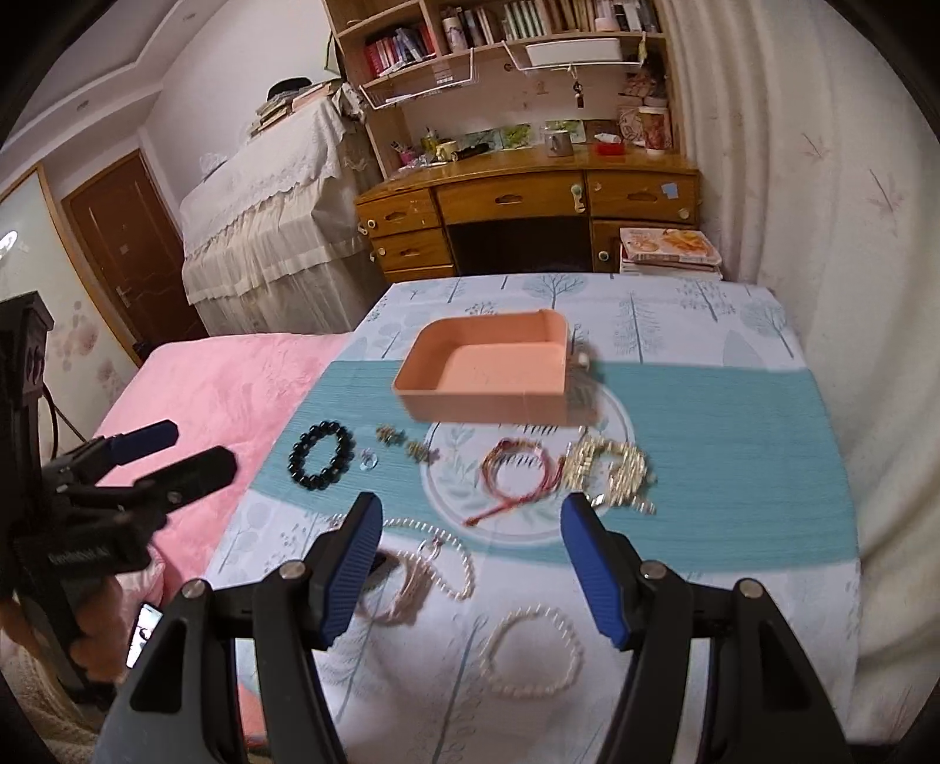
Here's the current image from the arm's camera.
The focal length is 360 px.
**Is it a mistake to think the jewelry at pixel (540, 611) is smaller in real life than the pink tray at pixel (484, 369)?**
no

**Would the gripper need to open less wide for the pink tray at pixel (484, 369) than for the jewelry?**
no

